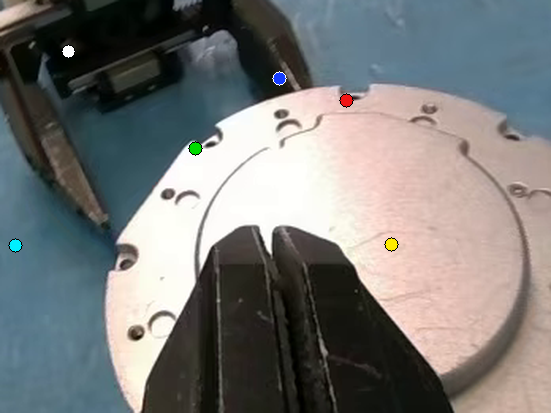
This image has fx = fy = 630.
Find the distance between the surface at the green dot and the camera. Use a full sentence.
In camera coordinates, the surface at the green dot has a depth of 5.4 inches.
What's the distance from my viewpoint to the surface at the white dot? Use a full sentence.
Relative to the camera, the surface at the white dot sits at a depth of 8.5 inches.
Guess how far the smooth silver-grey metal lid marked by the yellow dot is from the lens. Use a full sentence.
Measured from the camera, the smooth silver-grey metal lid marked by the yellow dot is 4.5 inches away.
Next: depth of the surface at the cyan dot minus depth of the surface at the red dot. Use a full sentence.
Along the viewing axis, the surface at the cyan dot lies beyond the surface at the red dot by 2.0 inches.
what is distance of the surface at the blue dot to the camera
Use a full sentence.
The surface at the blue dot appears at a camera distance of 8.4 inches.
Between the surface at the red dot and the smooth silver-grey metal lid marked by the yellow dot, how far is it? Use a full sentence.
The direct distance between the smooth silver-grey metal lid marked by the yellow dot and the surface at the red dot works out to 1.9 inches.
